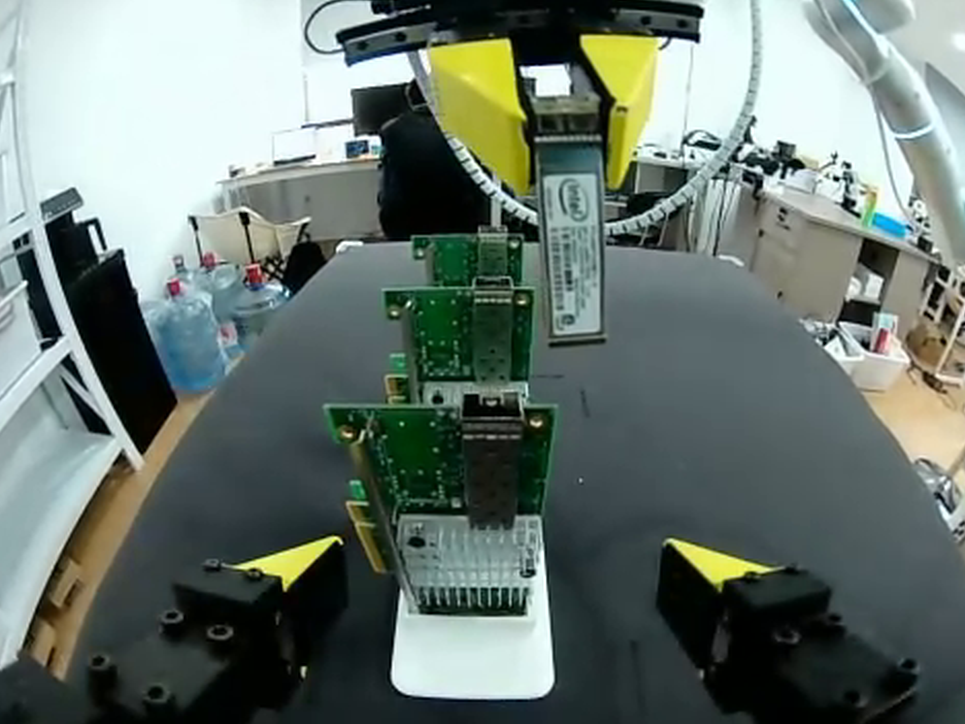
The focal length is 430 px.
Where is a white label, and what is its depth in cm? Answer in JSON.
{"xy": [570, 211], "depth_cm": 9.0}
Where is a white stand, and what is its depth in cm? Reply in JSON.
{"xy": [450, 656], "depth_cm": 18.5}
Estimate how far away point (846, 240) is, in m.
1.460
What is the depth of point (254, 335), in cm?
143.8
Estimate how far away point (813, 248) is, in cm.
150.4
